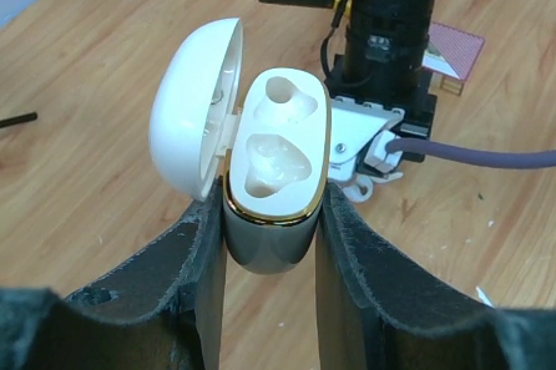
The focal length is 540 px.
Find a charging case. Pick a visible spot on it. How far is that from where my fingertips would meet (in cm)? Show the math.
Where the fingertips would meet: pixel (273, 191), depth ≈ 14.9 cm
Charging case: pixel (267, 136), depth ≈ 12.4 cm
Forward = object depth − fingertip depth = 12.4 − 14.9 = -2.5 cm
Right of the fingertips ≈ -0.1 cm
Down from the fingertips ≈ -1.6 cm
Total distance = √(forward² + right² + down²) = √((-2.5)² + (-0.1)² + (-1.6)²) = 3.0 cm
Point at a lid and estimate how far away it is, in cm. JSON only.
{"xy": [193, 120], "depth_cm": 10.5}
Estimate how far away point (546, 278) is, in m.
0.43
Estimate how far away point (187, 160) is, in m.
0.10
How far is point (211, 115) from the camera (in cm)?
11.3
